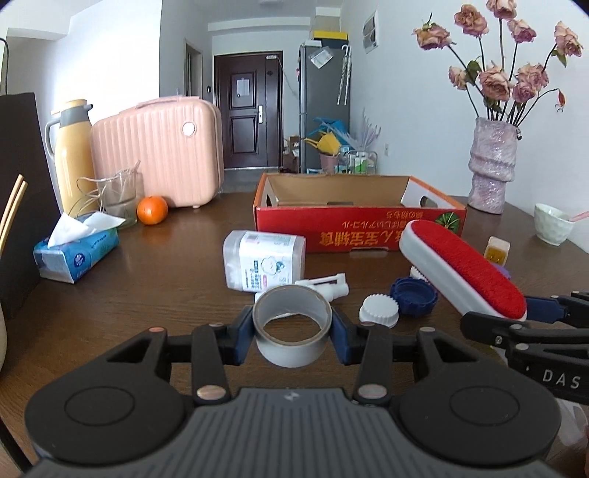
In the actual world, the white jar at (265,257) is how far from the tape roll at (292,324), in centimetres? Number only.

7

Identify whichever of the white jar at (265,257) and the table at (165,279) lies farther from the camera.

table

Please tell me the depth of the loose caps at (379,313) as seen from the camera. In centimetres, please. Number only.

25

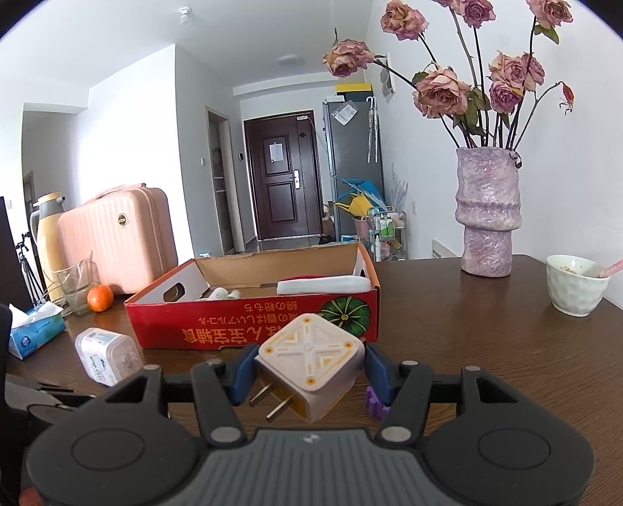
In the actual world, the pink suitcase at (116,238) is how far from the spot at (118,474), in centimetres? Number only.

63

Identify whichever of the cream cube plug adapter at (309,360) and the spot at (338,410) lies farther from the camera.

spot at (338,410)

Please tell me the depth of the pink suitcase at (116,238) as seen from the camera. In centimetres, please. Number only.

52

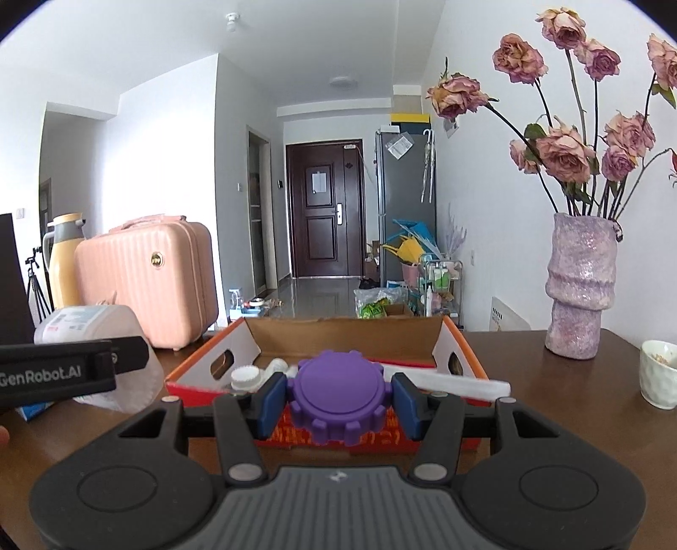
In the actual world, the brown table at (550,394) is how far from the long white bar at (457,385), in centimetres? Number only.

21

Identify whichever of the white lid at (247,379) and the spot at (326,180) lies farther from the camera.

spot at (326,180)

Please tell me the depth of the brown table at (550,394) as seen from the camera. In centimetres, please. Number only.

35

